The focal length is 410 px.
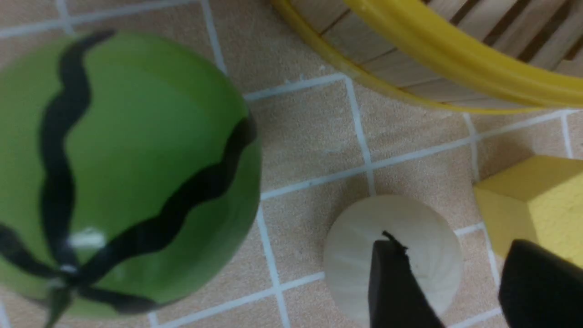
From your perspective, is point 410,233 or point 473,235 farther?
point 473,235

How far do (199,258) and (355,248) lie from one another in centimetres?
7.1

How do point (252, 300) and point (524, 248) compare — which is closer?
point (524, 248)

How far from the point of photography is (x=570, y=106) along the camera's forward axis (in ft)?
0.38

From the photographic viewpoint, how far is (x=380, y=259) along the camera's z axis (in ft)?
0.34

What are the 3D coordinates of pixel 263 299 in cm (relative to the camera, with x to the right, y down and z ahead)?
(-1.2, 5.3, 16.6)

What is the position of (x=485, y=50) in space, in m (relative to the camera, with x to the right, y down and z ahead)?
(0.049, -0.030, 0.106)

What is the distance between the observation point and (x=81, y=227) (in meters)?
0.08

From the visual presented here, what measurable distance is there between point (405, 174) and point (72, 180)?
0.426 feet

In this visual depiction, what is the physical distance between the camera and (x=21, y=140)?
0.265 feet

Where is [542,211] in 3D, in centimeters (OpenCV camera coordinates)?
(8.9, 1.5, 14.7)

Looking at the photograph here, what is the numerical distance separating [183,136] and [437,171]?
0.12m

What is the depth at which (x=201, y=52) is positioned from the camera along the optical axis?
0.15 metres

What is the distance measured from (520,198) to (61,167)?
0.15 metres

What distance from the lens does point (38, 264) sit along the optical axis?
82mm

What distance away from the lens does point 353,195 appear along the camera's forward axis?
17.0 cm

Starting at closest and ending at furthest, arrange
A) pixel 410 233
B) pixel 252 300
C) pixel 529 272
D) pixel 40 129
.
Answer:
pixel 40 129 → pixel 529 272 → pixel 410 233 → pixel 252 300

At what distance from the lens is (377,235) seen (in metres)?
0.15

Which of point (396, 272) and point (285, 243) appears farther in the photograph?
point (285, 243)

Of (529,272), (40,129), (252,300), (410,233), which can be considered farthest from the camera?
(252,300)

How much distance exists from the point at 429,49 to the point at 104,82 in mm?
80

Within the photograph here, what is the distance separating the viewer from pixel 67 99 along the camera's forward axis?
0.08 metres

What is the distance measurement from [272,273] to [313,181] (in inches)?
1.60
